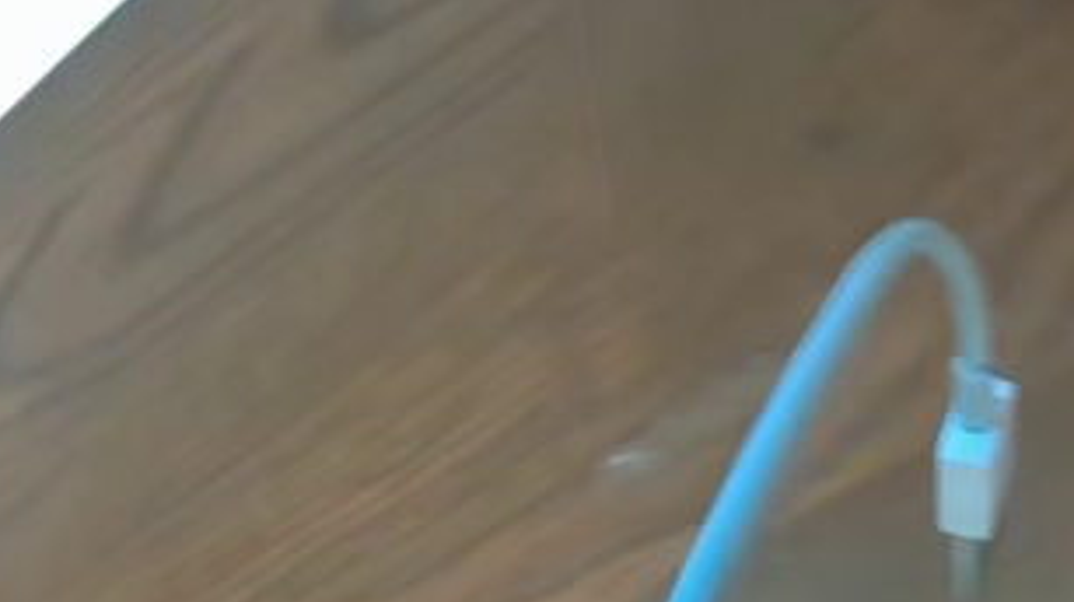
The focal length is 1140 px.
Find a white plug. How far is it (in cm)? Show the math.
Position in the image: (974, 453)
Opposite edges: (956, 538), (992, 374)
Size in pixels = sqrt((992 - 956)**2 + (538 - 374)**2) = 168 px
Real size ~ 5.0 cm
Depth = focal length * real size / size in pixels = 1140 * 5.0 / 168 = 33.9 cm
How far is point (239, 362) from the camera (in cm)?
46.9
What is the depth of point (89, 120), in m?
0.522
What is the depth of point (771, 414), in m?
0.364
